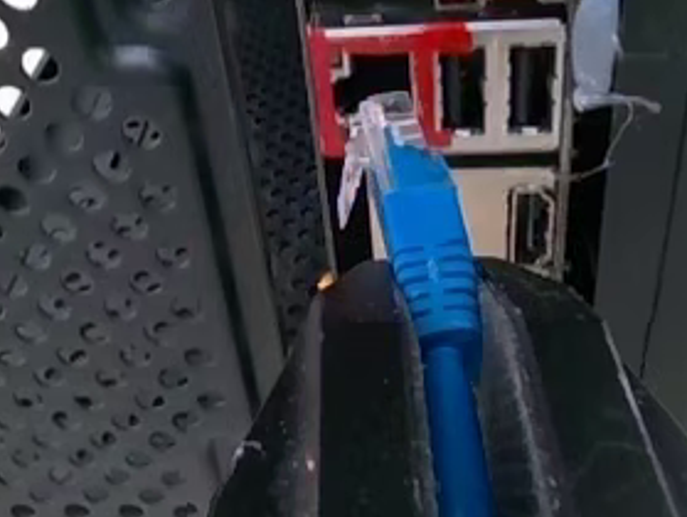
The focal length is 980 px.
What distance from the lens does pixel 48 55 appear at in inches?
4.60

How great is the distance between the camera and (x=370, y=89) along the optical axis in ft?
0.424

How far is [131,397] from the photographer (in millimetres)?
158

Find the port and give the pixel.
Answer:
(365,75)

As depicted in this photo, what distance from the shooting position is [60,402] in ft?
0.525

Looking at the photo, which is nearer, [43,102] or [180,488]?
[43,102]

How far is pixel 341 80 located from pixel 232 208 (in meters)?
0.023

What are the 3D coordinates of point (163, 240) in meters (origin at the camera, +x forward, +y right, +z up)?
(0.135, -0.025, 0.003)

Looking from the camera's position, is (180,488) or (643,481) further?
(180,488)

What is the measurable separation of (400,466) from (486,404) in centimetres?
1.5

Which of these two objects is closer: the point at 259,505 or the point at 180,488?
the point at 259,505

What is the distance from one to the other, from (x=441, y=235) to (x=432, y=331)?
0.012 metres

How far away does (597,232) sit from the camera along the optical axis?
0.146 metres

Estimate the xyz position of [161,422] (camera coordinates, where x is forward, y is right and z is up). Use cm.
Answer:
(16.1, -3.0, -2.7)

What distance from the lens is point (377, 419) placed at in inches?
2.66

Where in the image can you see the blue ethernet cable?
[422,240]

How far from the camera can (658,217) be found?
140 mm

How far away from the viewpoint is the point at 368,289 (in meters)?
0.083
